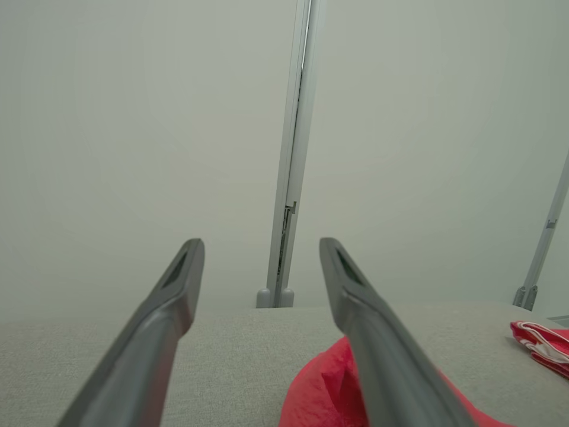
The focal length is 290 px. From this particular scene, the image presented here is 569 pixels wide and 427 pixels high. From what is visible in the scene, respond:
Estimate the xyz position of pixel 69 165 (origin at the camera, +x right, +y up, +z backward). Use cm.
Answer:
(-48.2, 10.9, -61.9)

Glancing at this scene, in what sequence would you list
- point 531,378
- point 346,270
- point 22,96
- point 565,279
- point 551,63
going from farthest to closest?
point 565,279 → point 551,63 → point 22,96 → point 531,378 → point 346,270

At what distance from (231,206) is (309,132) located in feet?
0.903

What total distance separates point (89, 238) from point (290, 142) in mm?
547

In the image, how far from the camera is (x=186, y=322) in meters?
0.078

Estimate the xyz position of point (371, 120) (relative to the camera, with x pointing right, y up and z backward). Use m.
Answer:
(0.230, 0.248, -0.796)

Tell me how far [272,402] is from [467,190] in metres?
0.903

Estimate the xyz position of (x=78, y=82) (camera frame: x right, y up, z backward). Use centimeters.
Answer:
(-43.7, 28.0, -59.2)

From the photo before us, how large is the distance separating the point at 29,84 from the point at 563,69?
4.725 ft

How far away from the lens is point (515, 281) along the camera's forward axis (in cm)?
108.3

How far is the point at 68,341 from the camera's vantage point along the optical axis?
349 millimetres

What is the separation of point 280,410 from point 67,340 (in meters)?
0.294

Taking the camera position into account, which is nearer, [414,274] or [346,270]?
[346,270]

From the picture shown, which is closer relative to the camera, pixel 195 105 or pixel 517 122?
pixel 195 105

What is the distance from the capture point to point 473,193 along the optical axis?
938 millimetres

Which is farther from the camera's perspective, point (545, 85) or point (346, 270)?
point (545, 85)

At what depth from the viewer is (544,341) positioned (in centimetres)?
41.5

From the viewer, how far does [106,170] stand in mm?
644

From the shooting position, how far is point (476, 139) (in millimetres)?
895

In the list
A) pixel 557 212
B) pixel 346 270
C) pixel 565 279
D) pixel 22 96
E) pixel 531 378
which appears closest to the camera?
pixel 346 270

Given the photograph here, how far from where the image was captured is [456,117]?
0.859 m

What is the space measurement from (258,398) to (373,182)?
674mm

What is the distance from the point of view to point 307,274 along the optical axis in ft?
2.802
